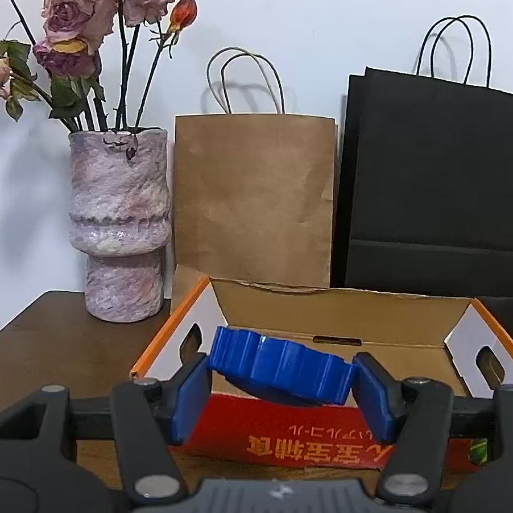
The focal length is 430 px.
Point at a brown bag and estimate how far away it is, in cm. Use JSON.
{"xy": [252, 200], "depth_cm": 52.8}
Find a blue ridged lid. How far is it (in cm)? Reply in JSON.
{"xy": [255, 362], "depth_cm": 13.0}
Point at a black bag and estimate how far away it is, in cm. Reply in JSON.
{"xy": [442, 174], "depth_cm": 47.5}
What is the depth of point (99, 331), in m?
0.493
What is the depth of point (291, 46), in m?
0.532
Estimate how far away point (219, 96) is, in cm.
55.2
